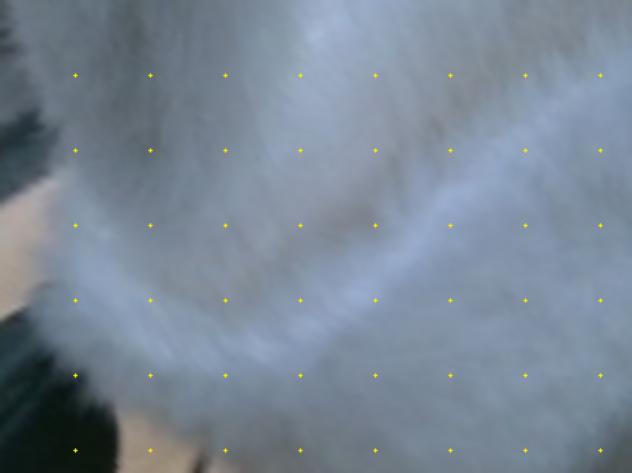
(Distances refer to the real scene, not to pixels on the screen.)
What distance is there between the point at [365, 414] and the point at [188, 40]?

0.047 m

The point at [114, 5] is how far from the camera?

0.085 m

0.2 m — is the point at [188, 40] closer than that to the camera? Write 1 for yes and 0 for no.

1

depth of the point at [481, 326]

0.088 m

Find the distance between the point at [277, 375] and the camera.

0.084 m

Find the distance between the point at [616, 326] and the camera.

0.090 m

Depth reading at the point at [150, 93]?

0.092 m

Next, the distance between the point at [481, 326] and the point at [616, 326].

0.017 m

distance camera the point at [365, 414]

0.085 m

